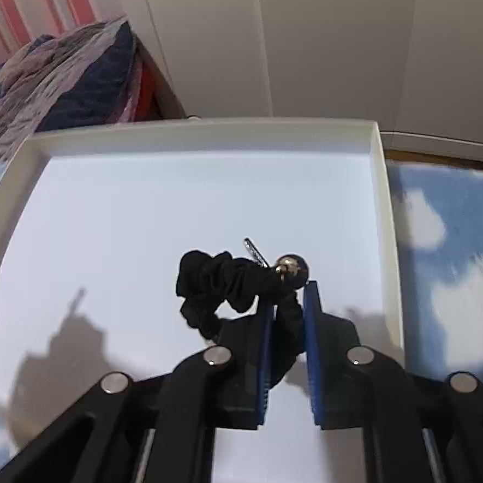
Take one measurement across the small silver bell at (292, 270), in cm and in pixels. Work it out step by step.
Physical span ≈ 1.3 cm
Opposite edges: (283, 255), (302, 286)
Apparent span = √((302 - 283)² + (286 - 255)²) = 36 px
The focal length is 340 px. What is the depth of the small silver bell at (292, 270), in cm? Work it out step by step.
Distance from the camera = focal length × physical span / apparent span = 340 × 1.3 / 36 = 12.3 cm
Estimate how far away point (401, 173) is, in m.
0.244
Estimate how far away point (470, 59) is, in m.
0.791
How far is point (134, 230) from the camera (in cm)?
22.9
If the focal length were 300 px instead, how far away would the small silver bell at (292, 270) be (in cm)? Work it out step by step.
Distance from the camera = focal length × physical span / apparent span = 300 × 1.3 / 36 = 10.8 cm
